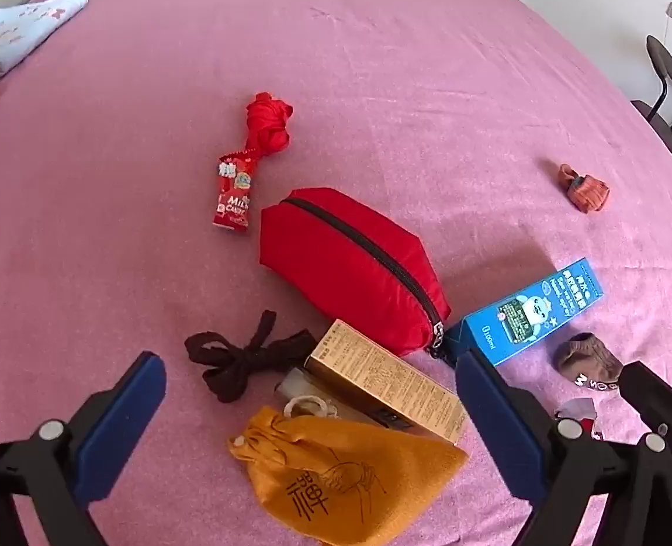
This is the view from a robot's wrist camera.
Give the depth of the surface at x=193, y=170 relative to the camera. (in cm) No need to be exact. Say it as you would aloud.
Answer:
Thirty-seven centimetres.
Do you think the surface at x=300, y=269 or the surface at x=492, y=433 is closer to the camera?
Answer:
The surface at x=492, y=433.
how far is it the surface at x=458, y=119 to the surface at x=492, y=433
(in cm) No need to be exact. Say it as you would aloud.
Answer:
Forty-eight centimetres.
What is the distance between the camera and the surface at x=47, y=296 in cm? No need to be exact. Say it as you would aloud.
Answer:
Twenty-eight centimetres.
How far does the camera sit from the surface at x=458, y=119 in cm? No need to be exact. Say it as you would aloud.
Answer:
Forty-seven centimetres.
